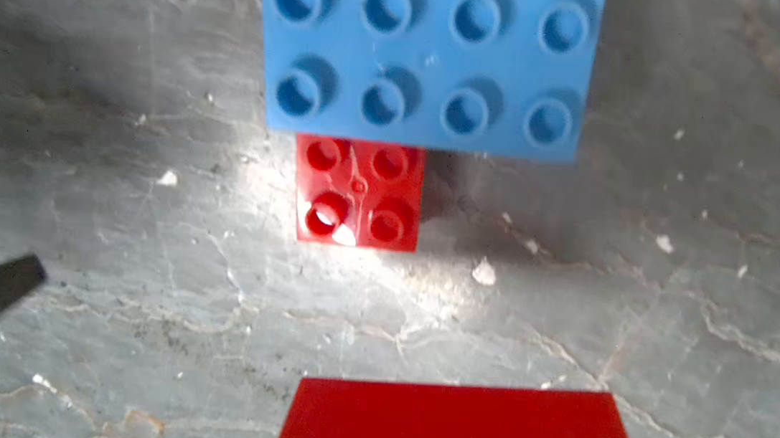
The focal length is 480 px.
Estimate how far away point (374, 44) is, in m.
0.093
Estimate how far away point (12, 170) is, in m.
0.142
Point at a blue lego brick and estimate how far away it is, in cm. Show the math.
Position in the image: (417, 56)
Edge pixels: (264, 36), (590, 75)
Size in the image = √((590 − 264)² + (75 − 36)²) = 328 px
Actual size ≈ 6.3 cm
Distance = focal length × actual size ÷ size in the image = 480 × 6.3 ÷ 328 = 9.2 cm
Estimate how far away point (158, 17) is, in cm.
12.7
